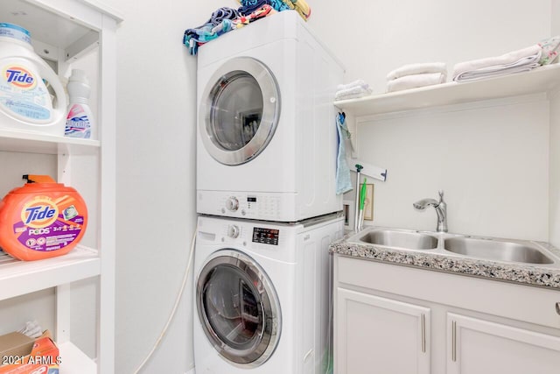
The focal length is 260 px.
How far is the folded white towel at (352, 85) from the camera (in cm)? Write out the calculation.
Endpoints: (336, 86), (368, 84)
True span ≈ 20.0 cm
Span in pixels = √((368 − 336)² + (86 − 84)²) = 32 px
Depth = focal length × true span / span in pixels = 260 × 20.0 / 32 = 162.5 cm
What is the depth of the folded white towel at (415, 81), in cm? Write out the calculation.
Endpoints: (386, 86), (444, 76)
True span ≈ 32.7 cm
Span in pixels = √((444 − 386)² + (86 − 76)²) = 59 px
Depth = focal length × true span / span in pixels = 260 × 32.7 / 59 = 144.1 cm
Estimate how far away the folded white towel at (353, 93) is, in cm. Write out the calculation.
Endpoints: (334, 97), (371, 89)
True span ≈ 23.4 cm
Span in pixels = √((371 − 334)² + (97 − 89)²) = 38 px
Depth = focal length × true span / span in pixels = 260 × 23.4 / 38 = 160.1 cm
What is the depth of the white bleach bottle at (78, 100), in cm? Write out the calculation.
Endpoints: (81, 69), (78, 138)
True span ≈ 22.8 cm
Span in pixels = √((81 − 78)² + (138 − 69)²) = 69 px
Depth = focal length × true span / span in pixels = 260 × 22.8 / 69 = 85.9 cm
